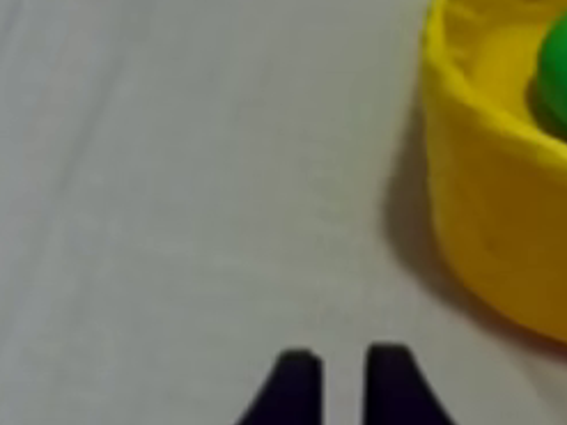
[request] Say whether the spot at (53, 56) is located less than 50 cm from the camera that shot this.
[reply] yes
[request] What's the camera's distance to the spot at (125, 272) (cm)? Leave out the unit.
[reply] 31.8
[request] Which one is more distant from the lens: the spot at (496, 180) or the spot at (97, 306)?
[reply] spot at (97, 306)
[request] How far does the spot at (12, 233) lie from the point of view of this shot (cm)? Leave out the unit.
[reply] 32.3
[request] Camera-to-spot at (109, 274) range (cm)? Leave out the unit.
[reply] 31.7
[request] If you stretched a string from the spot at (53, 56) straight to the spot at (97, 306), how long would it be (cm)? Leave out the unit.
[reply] 13.1
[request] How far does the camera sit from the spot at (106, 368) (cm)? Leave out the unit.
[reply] 29.4
